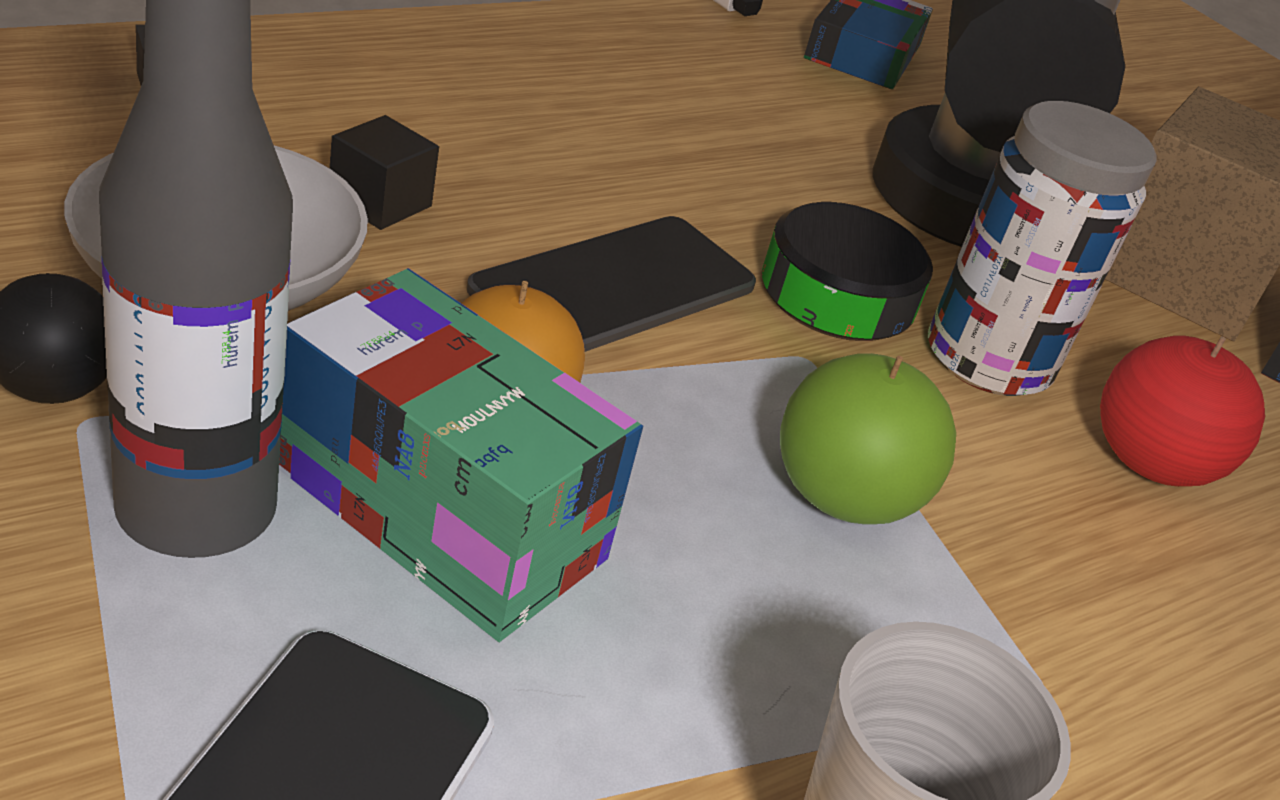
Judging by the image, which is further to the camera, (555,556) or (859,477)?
(859,477)

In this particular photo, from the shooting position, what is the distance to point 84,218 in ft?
2.044

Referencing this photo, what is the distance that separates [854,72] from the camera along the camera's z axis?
3.162 feet

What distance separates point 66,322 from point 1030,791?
0.384 m

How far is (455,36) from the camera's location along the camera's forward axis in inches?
35.02

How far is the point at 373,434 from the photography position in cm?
50.6

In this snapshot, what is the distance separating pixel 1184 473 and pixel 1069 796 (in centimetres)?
19.5

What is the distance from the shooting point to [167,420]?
18.58 inches

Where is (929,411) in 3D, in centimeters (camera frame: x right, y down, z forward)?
(11.8, 0.5, 56.8)

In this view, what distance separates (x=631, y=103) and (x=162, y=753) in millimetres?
535

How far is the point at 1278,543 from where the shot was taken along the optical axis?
653 millimetres

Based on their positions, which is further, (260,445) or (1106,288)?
(1106,288)

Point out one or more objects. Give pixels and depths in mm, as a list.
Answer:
- box [454, 448]: 481 mm

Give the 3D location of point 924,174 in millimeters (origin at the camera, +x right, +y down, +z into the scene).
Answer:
(163, -130, 800)

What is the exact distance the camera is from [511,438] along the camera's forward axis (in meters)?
0.490

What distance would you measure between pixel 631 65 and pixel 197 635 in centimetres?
53.9

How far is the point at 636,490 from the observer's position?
0.591 m
